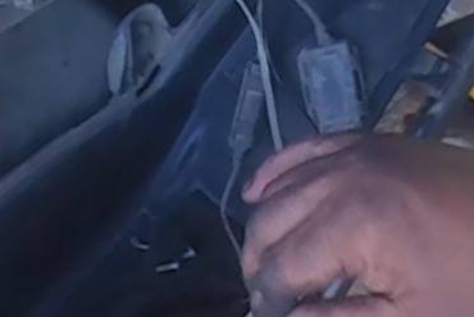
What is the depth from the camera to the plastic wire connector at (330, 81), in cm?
53.9
